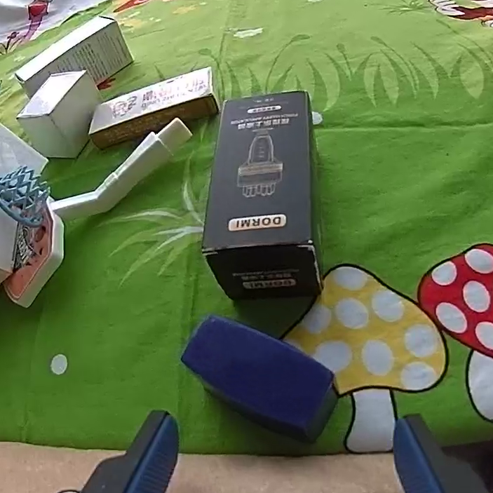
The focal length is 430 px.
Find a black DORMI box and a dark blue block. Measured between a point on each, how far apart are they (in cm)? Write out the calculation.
Black DORMI box: at (259, 234), depth ≈ 14.2 cm
Dark blue block: at (259, 373), depth ≈ 13.4 cm
Offset in the image plane ≈ 4.5 cm
Depth offset = 14.2 - 13.4 = 0.8 cm
Straight-line distance = √(offset in the image plane² + depth offset²) = √(4.5² + 0.8²) = 4.6 cm
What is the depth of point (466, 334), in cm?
15.7
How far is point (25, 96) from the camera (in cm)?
29.8
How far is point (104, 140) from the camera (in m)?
0.229
